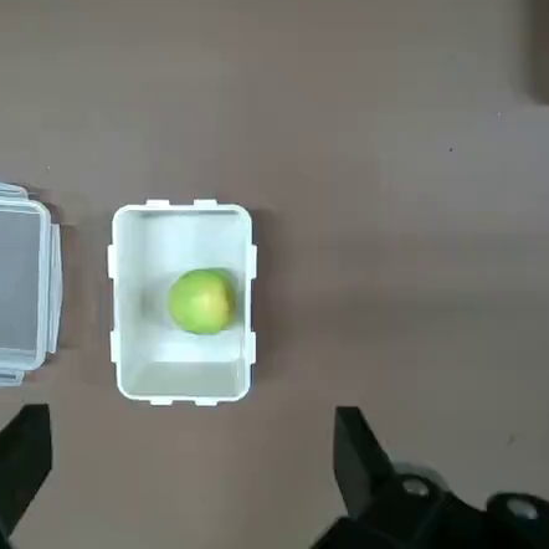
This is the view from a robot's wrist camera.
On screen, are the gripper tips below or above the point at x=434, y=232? Below
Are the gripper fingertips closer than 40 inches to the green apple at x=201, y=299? Yes
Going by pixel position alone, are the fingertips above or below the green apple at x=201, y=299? Below
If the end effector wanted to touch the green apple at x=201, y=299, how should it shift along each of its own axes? 0.8 inches left, 1.9 inches down, 15.8 inches forward
